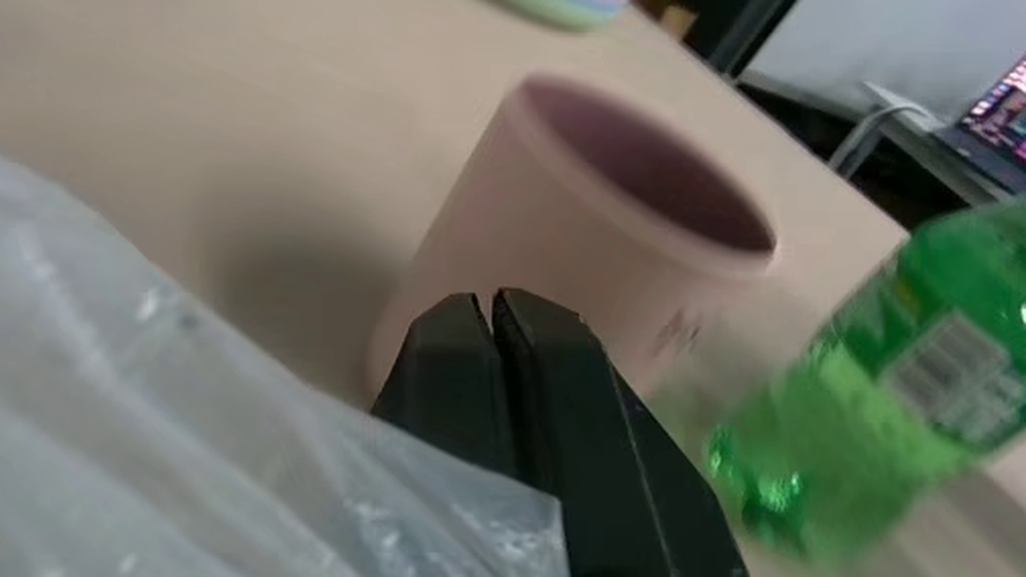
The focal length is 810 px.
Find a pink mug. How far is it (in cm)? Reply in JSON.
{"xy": [582, 204], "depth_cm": 17.3}
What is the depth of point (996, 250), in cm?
20.8
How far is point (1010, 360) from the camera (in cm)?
20.5
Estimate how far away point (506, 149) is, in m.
0.187
